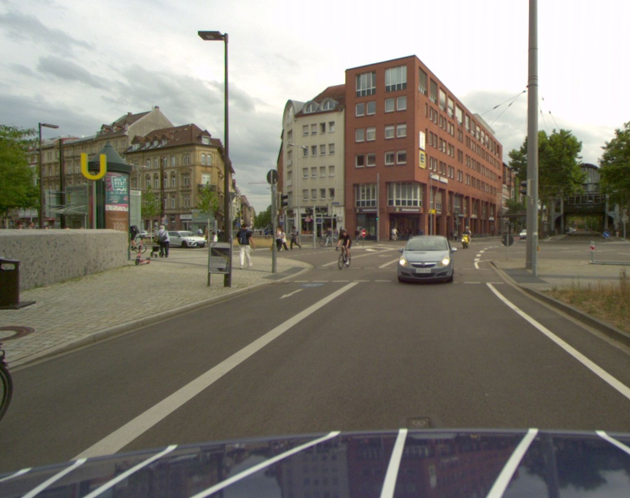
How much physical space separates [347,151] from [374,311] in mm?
44605

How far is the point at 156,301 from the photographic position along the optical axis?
1019 centimetres

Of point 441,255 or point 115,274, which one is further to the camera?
point 115,274

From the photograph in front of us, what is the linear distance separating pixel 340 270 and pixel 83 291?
8557mm

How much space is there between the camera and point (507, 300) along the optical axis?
24.8 ft

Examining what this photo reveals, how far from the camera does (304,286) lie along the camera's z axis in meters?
12.7

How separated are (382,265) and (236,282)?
24.2ft

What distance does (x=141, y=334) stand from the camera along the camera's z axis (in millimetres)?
7775

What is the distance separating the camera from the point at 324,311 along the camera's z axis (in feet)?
27.7

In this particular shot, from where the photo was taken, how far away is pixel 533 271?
12.5 m

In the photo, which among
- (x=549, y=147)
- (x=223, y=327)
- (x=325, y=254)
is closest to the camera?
(x=223, y=327)

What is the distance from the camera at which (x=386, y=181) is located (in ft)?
153

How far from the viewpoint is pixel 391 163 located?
4625 cm

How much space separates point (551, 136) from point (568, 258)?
38.6 metres

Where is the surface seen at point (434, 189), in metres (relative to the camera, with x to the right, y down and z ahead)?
(16.72, -8.21, 50.60)

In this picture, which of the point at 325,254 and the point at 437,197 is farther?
the point at 437,197

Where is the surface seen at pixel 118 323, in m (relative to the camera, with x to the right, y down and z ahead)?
(-3.41, 1.34, 8.11)

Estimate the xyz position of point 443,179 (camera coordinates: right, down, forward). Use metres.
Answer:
(18.18, -9.71, 51.22)

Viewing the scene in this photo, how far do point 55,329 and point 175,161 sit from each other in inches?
2709

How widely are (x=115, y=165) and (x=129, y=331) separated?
13850mm

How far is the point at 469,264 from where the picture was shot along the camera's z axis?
1568 centimetres

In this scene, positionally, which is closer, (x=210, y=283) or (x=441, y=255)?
(x=441, y=255)

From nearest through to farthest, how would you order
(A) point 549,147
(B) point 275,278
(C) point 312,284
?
1. (C) point 312,284
2. (B) point 275,278
3. (A) point 549,147
